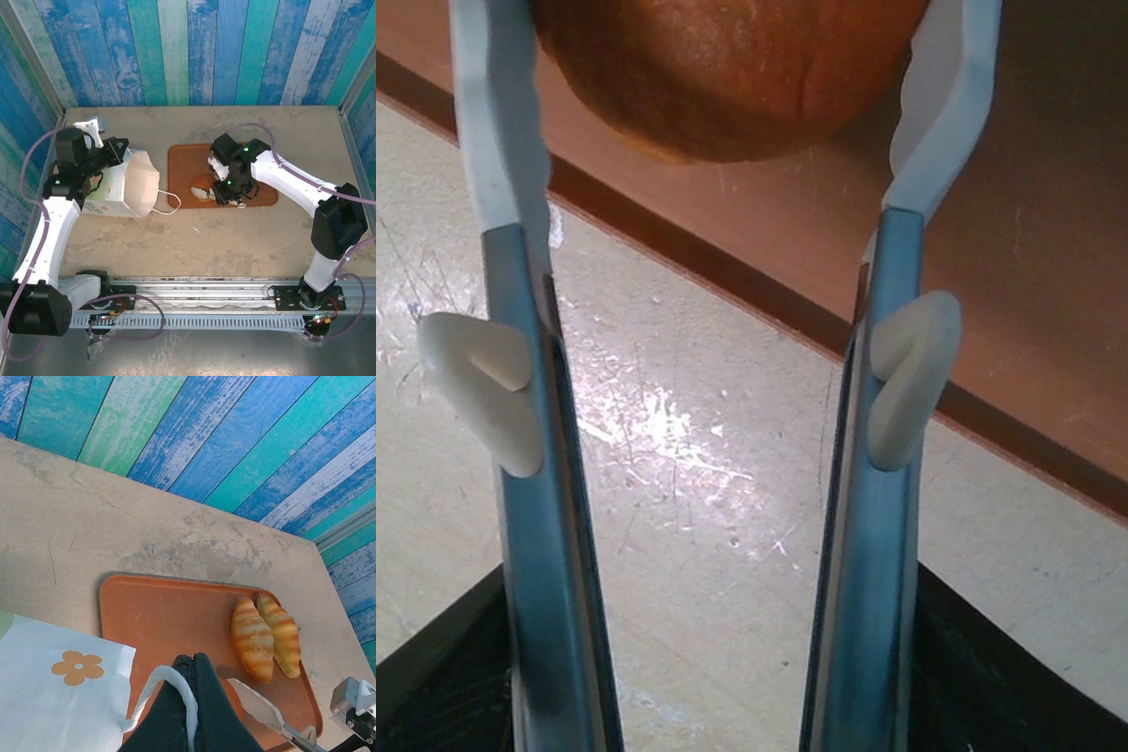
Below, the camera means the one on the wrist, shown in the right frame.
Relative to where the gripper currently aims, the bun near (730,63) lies 4 mm right and 71 mm up.
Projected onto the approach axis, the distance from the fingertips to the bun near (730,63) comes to 58 mm.
